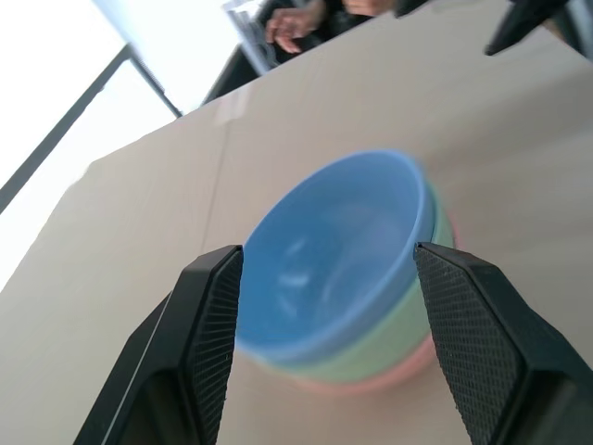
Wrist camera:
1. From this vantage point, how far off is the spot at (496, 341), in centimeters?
6.3 cm
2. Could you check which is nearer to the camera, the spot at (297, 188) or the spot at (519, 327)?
the spot at (519, 327)
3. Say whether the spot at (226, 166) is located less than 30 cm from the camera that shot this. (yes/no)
no
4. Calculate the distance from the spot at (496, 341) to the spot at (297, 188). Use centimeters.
20.8 cm
